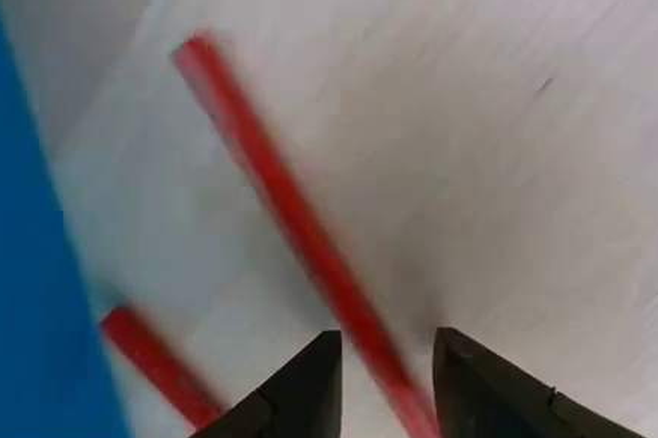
how far sideways is the thin red pencil located at column 199, row 62 from the tool tip
Give it in meters. Just the number. Positive means right. -0.036
wrist camera: gripper needs up or down to point at the thin red pencil located at column 199, row 62? up
How far in front of the tool tip does the thin red pencil located at column 199, row 62 sit along the gripper's axis, ignoring sideways offset? Give it in meters. Just the number. 0.007
